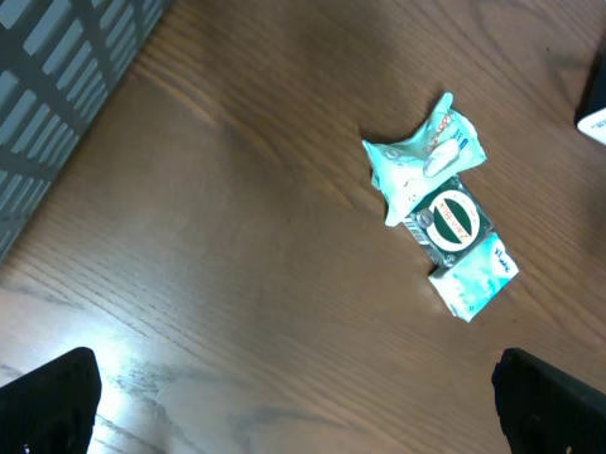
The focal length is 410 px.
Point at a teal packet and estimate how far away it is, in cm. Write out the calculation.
Pixel: (418, 163)
Endpoints: (374, 186), (474, 128)
Size in pixels = √((474 - 374)² + (186 - 128)²) = 116 px
Real size ≈ 10.6 cm
Distance from the camera = focal length · real size / size in pixels = 410 · 10.6 / 116 = 37.5 cm
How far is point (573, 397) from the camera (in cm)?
6.8
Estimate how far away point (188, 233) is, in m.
0.344
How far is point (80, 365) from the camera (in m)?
0.090
